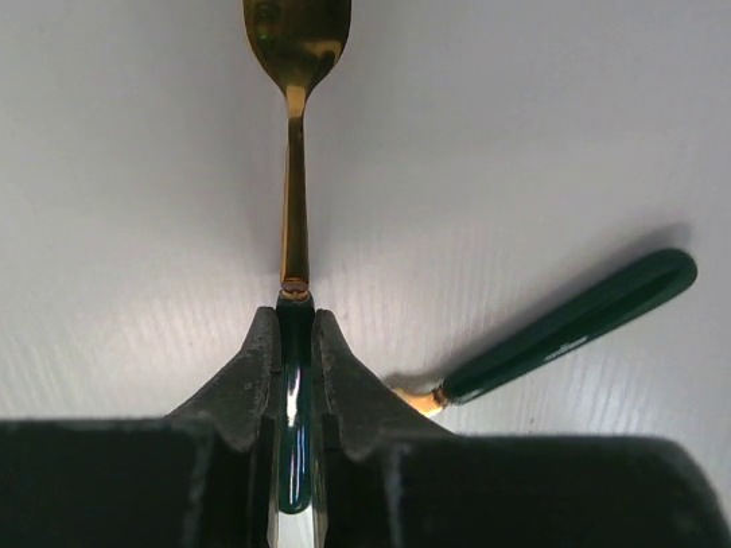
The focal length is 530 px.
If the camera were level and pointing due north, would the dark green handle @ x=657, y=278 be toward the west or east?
East
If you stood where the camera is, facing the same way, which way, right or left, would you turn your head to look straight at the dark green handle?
Right
